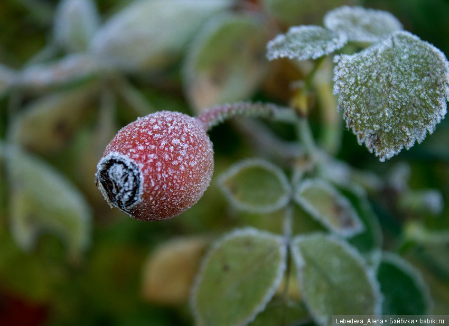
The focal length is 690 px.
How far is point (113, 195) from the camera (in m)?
0.099
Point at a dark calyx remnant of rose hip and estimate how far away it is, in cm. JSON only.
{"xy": [120, 182], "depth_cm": 9.8}
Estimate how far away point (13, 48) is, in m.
0.203
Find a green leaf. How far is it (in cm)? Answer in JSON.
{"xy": [45, 203], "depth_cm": 16.8}
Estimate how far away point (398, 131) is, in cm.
9.8
